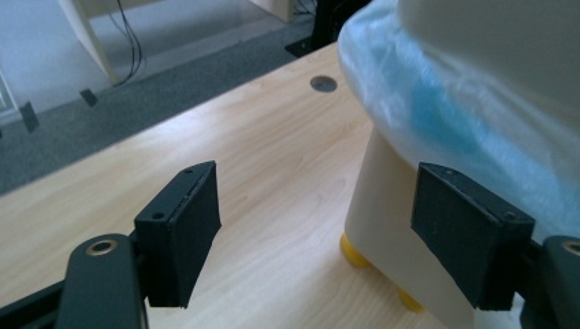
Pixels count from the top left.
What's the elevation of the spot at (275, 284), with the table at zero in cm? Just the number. 0.0
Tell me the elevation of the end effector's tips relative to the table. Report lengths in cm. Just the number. 23.1
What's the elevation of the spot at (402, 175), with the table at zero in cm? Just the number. 18.7
